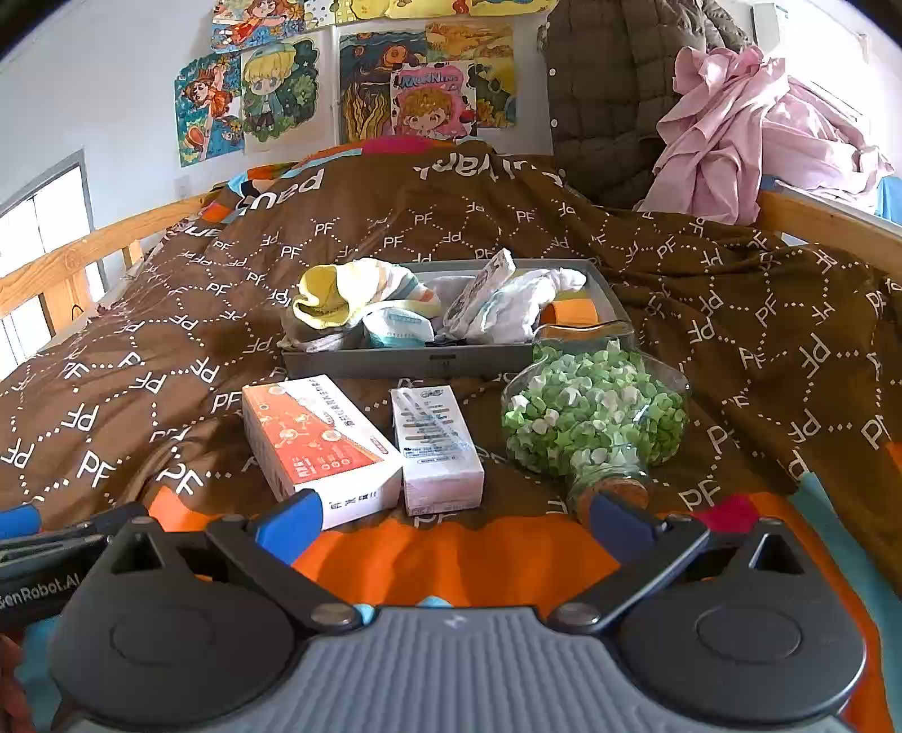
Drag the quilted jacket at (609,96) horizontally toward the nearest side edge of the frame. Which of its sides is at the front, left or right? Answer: right
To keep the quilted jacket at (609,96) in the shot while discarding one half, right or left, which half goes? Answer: left
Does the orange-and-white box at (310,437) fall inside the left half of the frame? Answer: yes
